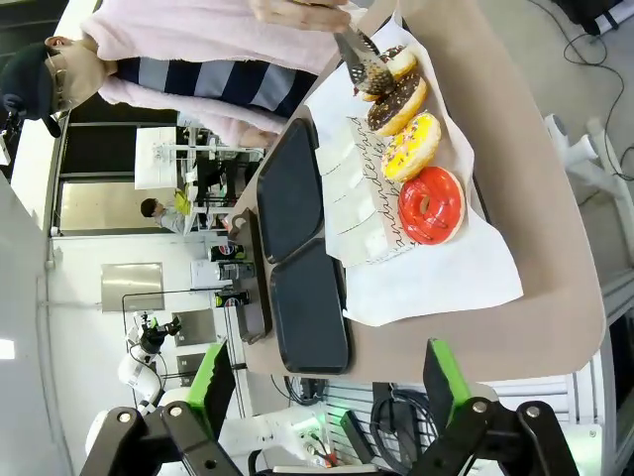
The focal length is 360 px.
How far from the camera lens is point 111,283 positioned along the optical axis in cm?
328.6

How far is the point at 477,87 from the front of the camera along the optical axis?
1.181ft

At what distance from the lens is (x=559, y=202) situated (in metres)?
0.29

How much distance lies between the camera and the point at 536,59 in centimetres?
102.6

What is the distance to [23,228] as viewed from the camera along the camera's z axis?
2405 mm

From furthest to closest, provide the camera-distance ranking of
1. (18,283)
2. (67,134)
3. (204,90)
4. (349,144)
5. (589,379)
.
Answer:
(67,134) → (18,283) → (204,90) → (349,144) → (589,379)

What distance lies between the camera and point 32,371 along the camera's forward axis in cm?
233.8

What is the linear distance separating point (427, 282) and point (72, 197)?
4.10m

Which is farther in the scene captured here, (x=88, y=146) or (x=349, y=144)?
(x=88, y=146)

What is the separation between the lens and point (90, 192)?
11.365 feet

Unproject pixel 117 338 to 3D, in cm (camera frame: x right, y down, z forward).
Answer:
(-194.5, 89.4, 319.1)

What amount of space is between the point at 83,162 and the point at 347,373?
416.0cm

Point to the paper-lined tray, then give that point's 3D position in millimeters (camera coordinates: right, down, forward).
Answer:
(466, 279), at (162, 31, 356)

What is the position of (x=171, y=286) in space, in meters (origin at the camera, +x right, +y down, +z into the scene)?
(-1.432, 0.377, 3.506)

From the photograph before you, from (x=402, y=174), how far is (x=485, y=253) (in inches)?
5.05

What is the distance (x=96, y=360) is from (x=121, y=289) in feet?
2.57

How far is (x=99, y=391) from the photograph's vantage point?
9.858ft

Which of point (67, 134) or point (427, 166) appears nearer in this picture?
point (427, 166)
